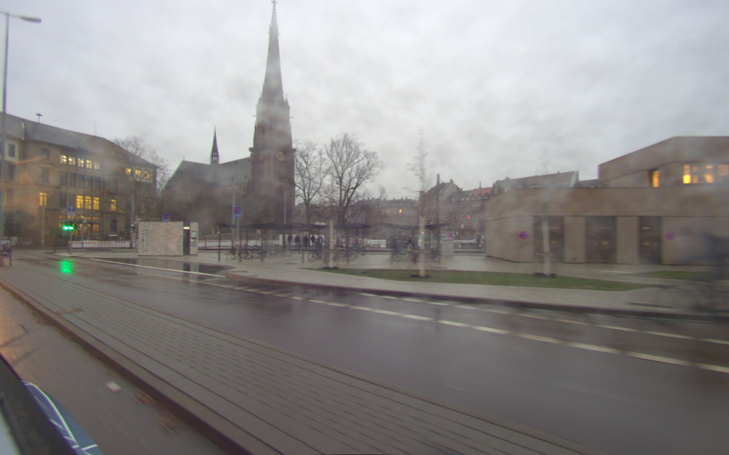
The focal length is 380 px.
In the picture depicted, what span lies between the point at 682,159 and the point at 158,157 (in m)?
79.2

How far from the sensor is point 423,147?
15225 mm

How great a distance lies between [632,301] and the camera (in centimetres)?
920

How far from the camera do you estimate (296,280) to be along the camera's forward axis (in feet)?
44.1

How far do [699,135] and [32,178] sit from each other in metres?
96.4

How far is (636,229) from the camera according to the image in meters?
22.7

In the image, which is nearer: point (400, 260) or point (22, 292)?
point (22, 292)

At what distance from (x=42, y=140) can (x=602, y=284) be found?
3800 inches

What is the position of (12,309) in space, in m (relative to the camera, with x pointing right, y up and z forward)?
(-7.14, -1.66, 7.81)

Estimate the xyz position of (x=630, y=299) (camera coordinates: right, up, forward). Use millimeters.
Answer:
(6784, -1794, 9481)

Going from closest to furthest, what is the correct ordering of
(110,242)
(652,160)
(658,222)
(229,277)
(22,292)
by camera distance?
(22,292)
(229,277)
(658,222)
(652,160)
(110,242)

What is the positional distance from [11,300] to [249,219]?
12512 mm

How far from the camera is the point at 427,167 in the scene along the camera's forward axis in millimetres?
15463

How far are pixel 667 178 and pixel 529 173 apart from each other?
8.48 meters

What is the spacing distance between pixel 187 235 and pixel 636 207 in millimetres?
32689

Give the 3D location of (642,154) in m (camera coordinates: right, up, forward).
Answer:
(19.26, 4.74, 25.73)

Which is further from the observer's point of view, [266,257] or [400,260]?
[266,257]

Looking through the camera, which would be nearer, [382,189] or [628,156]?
[628,156]

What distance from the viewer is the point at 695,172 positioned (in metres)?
22.3

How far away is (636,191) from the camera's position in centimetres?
2271

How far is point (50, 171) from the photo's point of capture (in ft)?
247

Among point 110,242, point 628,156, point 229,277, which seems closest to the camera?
point 229,277

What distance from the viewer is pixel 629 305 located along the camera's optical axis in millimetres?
8258
